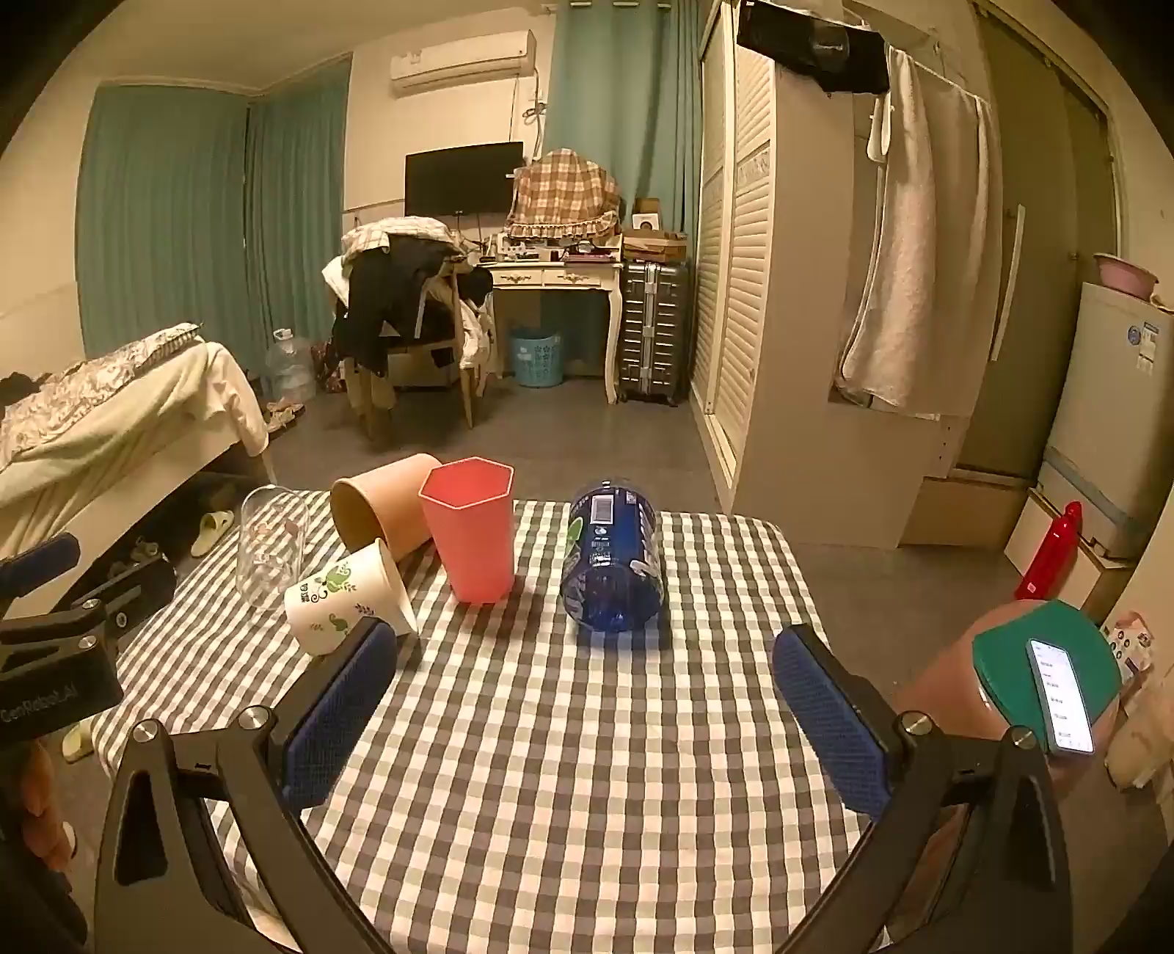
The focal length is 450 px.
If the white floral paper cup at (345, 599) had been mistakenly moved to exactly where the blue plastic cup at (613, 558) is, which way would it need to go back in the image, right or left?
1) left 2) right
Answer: 1
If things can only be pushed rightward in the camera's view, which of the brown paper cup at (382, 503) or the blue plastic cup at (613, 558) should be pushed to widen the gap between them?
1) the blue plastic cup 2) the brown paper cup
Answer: 1
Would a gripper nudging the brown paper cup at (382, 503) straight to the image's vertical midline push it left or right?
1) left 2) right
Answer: 2
